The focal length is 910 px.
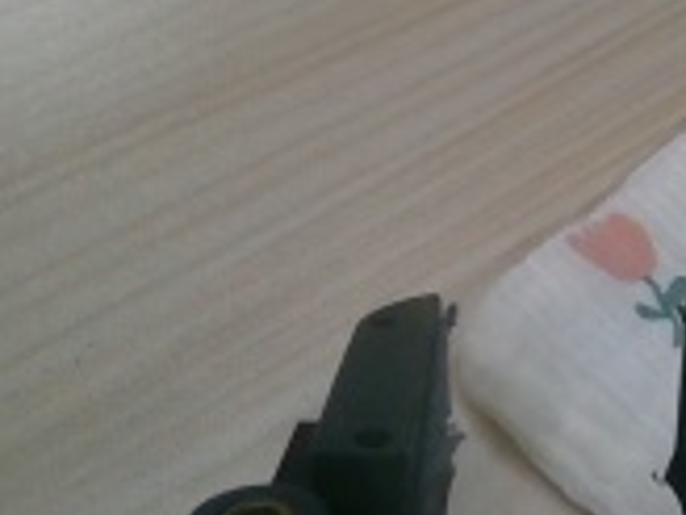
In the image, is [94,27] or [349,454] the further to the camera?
[94,27]

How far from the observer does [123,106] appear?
173mm

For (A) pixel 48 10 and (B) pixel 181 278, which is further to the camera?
(A) pixel 48 10

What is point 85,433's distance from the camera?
0.138m

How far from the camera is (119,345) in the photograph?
0.479ft

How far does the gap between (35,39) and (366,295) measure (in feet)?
0.258

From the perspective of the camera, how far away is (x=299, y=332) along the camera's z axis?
0.150 metres

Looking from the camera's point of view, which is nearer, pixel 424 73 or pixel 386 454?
pixel 386 454

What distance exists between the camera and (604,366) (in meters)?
0.152

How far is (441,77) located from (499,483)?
86 millimetres

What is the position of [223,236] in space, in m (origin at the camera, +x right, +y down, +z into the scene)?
(-0.019, -0.003, 0.159)

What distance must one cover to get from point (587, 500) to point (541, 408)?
0.055 feet

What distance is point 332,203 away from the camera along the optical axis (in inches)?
6.52

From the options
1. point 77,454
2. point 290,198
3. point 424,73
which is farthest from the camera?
point 424,73

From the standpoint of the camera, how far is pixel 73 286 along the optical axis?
0.151 meters

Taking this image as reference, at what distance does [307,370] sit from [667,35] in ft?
0.390

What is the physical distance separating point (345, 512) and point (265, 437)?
0.067 m

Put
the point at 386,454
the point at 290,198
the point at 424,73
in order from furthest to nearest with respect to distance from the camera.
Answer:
the point at 424,73, the point at 290,198, the point at 386,454

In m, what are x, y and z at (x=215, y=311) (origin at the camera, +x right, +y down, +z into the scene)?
(-0.020, 0.009, 0.151)

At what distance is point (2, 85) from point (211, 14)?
0.136ft

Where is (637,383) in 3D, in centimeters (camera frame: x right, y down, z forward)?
(5.1, 2.2, 15.1)

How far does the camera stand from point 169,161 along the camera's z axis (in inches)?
6.57

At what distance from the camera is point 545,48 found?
19.5 centimetres
